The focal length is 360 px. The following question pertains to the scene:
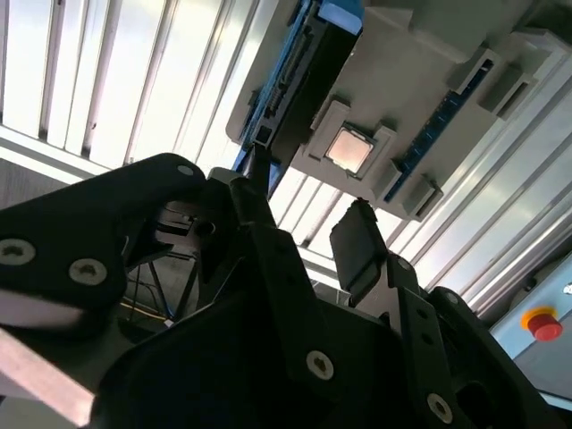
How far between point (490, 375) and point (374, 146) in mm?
243

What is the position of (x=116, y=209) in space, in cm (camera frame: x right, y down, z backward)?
(-3.8, -0.1, -8.0)

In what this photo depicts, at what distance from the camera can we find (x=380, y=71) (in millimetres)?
287

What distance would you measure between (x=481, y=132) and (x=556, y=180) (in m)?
0.104

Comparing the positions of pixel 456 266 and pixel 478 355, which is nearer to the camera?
pixel 478 355

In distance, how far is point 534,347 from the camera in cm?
41.8

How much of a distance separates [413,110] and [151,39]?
0.226 m

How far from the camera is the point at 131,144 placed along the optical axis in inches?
13.31

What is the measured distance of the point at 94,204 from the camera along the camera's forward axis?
3.06 inches

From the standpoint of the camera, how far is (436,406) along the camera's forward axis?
68 millimetres

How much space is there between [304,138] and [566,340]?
442 mm

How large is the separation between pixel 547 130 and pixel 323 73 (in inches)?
10.95

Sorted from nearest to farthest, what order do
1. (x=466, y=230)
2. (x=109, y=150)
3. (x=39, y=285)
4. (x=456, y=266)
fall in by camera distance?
(x=39, y=285)
(x=109, y=150)
(x=466, y=230)
(x=456, y=266)

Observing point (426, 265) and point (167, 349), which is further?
point (426, 265)

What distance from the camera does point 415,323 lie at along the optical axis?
0.289ft

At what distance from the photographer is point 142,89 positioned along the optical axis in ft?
1.016

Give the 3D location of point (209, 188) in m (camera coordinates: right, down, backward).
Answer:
(-0.023, -0.007, -0.108)

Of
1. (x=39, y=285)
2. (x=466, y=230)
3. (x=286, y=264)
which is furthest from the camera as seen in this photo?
(x=466, y=230)

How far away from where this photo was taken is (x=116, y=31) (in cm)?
28.6

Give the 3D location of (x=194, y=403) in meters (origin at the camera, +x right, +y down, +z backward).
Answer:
(-0.014, 0.031, -0.056)

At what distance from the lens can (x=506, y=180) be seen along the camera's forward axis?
0.345 m

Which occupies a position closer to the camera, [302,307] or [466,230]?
[302,307]
